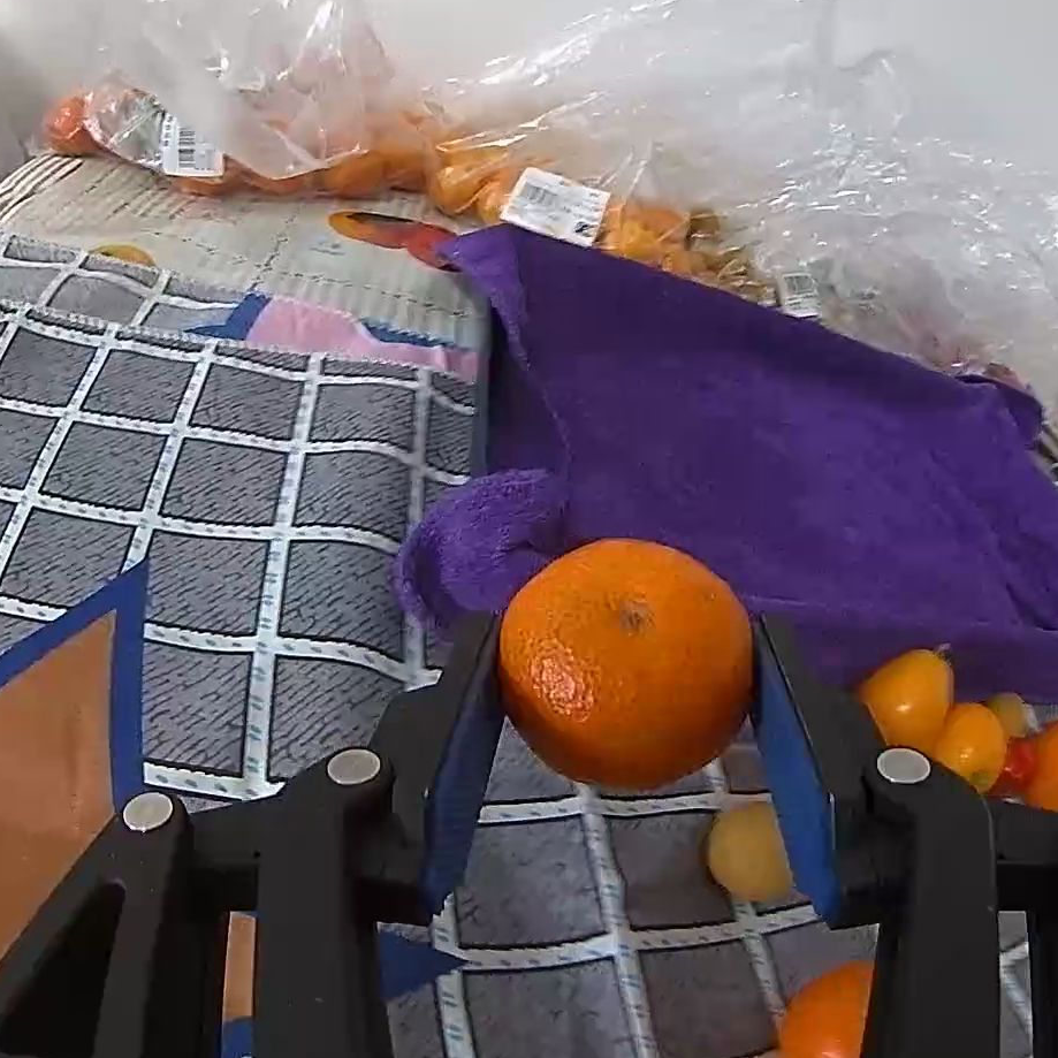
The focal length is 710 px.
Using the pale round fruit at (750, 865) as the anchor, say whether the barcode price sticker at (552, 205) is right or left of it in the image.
left
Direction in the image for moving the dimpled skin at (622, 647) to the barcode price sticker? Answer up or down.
up
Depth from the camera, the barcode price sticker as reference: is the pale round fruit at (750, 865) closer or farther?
closer
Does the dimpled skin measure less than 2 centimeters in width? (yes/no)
No.
